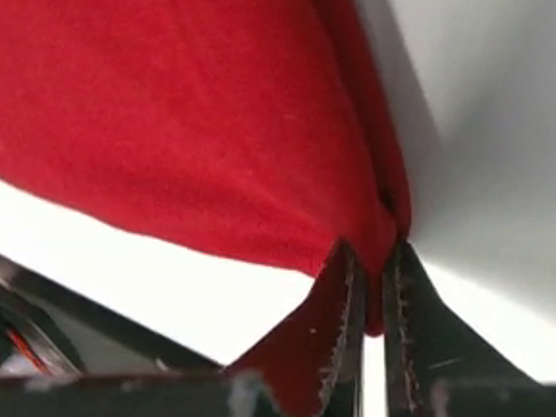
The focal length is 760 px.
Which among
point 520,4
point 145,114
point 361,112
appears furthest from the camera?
point 145,114

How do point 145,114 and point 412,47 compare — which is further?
point 145,114

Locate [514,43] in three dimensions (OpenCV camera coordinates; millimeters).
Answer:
(37, -26, 115)

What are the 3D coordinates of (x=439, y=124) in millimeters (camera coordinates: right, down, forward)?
(31, -16, 141)

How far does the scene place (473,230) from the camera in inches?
6.17

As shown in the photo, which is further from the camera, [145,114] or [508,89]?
[145,114]

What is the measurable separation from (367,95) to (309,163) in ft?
0.084

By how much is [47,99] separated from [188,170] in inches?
2.21

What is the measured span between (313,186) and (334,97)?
0.026 meters

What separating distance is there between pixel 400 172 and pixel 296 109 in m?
0.026

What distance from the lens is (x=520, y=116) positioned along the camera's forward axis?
4.93 inches

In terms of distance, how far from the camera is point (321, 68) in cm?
15.0

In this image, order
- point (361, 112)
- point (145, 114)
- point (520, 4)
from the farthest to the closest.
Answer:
point (145, 114), point (361, 112), point (520, 4)

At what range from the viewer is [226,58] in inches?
6.52

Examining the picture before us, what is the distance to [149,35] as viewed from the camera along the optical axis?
0.183 m

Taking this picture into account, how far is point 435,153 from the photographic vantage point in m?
0.147

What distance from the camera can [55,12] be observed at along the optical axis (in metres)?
0.207

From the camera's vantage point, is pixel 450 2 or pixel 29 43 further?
pixel 29 43

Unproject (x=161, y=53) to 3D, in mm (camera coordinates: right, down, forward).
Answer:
(-28, -38, 185)

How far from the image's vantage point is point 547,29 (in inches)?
4.29

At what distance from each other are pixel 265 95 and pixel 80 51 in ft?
0.239

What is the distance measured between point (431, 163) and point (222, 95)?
5.4 cm

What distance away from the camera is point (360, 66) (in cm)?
14.5
